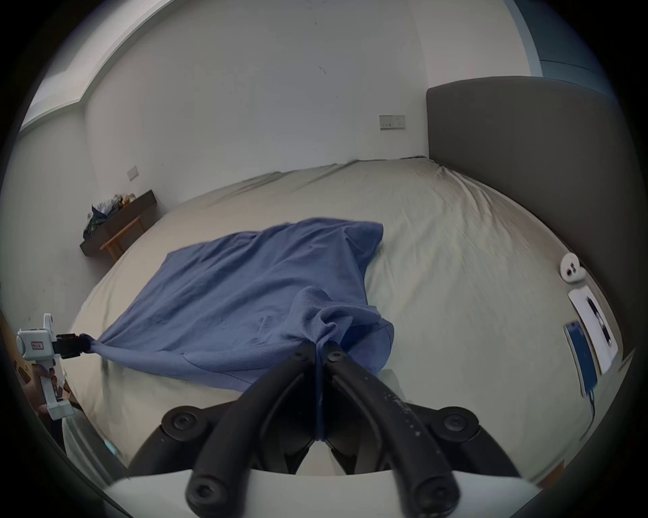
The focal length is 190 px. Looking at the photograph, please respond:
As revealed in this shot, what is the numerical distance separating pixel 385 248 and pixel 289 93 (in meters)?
1.16

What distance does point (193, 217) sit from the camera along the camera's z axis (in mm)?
840

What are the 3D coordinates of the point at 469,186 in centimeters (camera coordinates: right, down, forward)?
(60.8, -30.7, 61.5)

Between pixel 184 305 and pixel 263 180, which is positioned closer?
pixel 184 305

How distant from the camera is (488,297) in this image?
24.1 centimetres

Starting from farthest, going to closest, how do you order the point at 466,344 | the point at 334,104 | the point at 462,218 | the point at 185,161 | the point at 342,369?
the point at 185,161 > the point at 334,104 > the point at 462,218 > the point at 466,344 > the point at 342,369

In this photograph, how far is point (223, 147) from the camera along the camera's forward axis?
1056 mm

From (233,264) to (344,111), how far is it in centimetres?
113.9

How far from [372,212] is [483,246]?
1.017 ft

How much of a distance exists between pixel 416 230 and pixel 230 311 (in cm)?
42.8

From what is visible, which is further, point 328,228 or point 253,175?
point 253,175

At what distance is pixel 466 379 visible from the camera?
16.3 cm

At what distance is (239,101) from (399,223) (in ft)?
4.09

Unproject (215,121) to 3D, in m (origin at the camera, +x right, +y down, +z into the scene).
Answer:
(-0.733, -0.929, 0.933)

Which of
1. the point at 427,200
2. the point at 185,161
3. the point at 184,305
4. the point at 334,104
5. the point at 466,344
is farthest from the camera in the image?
the point at 185,161

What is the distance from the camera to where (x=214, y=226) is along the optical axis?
0.66 metres

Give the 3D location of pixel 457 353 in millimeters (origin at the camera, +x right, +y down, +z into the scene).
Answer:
(177, 124, 193)

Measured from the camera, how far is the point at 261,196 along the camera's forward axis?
83.7 centimetres

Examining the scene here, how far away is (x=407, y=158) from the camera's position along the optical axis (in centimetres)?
112.4

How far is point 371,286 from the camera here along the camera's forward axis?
1.028ft

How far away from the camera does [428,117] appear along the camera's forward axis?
2.929 feet

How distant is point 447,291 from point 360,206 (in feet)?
1.25

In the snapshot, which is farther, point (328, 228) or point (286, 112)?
point (286, 112)
